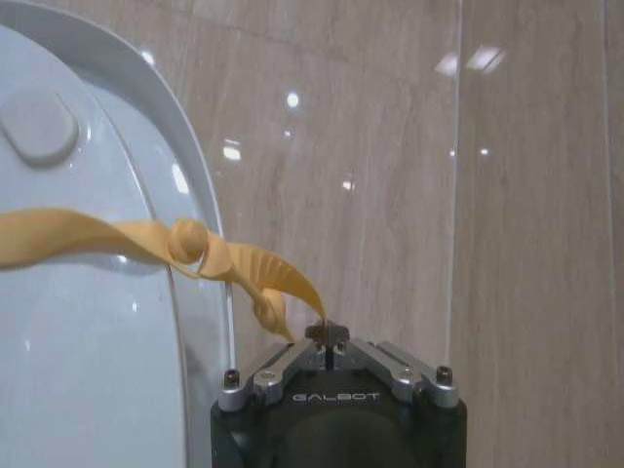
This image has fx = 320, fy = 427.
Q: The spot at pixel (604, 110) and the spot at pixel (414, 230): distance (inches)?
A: Roughly 8.9 inches.
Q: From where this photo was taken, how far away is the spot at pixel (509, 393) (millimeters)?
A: Roughly 391 millimeters.
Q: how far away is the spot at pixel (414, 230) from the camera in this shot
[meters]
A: Roughly 0.466 meters.
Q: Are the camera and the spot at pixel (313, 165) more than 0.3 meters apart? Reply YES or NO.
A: YES.
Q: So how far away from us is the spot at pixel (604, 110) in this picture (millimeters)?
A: Roughly 312 millimeters.
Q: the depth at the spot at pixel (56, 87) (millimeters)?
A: Roughly 170 millimeters.
